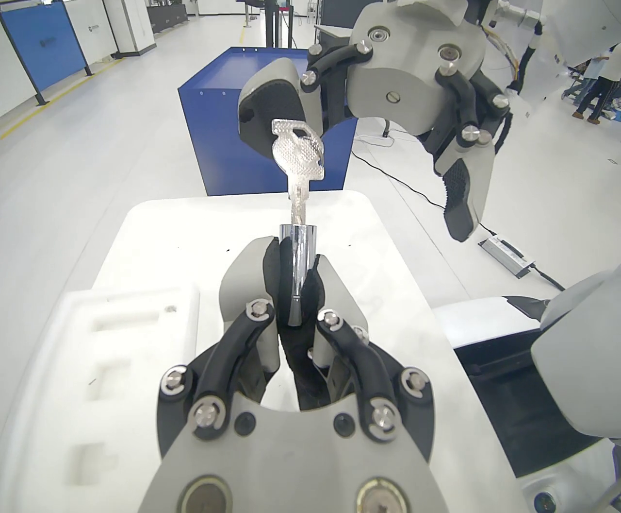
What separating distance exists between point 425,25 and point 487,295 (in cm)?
141.3

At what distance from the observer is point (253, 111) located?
5.34 inches

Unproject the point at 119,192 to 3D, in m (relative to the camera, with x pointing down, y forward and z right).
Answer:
(-0.476, 1.565, -1.241)

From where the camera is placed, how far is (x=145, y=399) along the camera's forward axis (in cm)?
27.0

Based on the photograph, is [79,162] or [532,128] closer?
[79,162]

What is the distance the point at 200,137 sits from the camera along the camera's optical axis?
0.564m

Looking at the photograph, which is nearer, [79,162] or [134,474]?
[134,474]

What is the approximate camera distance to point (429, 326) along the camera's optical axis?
38.2 centimetres

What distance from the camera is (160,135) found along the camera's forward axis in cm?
212.5

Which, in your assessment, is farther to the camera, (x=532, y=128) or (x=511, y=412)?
(x=532, y=128)

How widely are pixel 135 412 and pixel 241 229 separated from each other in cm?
36.5

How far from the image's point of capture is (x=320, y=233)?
51.8 cm

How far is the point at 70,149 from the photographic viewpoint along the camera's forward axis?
194.3cm

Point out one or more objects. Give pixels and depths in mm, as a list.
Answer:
- silver key (299,155): 117 mm
- chrome lock cylinder (299,273): 110 mm

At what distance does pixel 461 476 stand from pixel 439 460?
0.029m

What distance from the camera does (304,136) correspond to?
120mm

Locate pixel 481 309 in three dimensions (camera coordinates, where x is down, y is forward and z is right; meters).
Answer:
(0.155, 0.713, 0.586)

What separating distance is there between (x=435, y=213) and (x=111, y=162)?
252.0cm
